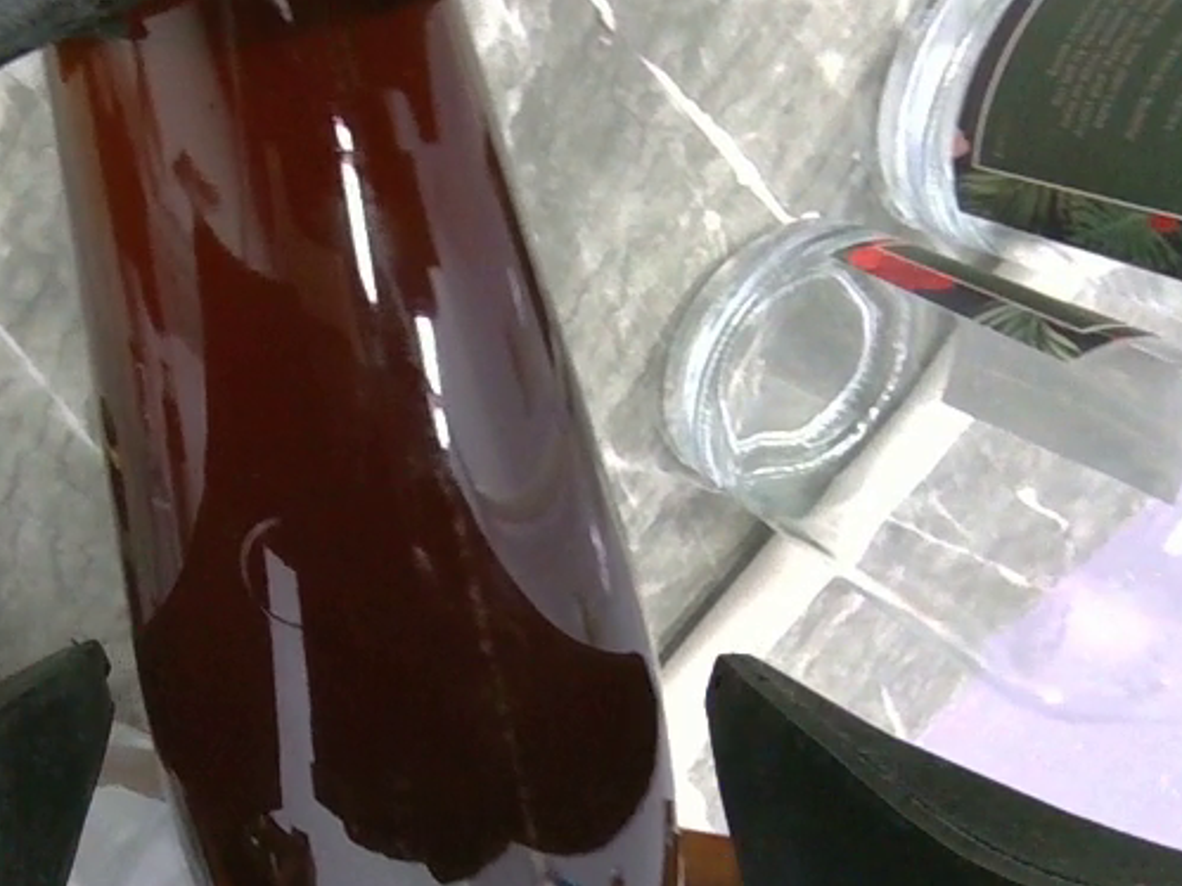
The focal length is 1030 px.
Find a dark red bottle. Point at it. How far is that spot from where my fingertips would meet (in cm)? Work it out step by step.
Where the fingertips would meet: at (400, 674), depth ≈ 14.9 cm
Dark red bottle: at (396, 645), depth ≈ 11.1 cm
Ahead = object depth − fingertip depth = 11.1 − 14.9 = -3.8 cm
Right of the fingertips ≈ 0.1 cm
Down from the fingertips ≈ -0.8 cm
Distance = √(ahead² + right² + down²) = √((-3.8)² + 0.1² + (-0.8)²) = 3.9 cm
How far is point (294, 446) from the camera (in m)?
0.104
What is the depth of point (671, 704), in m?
0.385
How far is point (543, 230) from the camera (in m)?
0.285
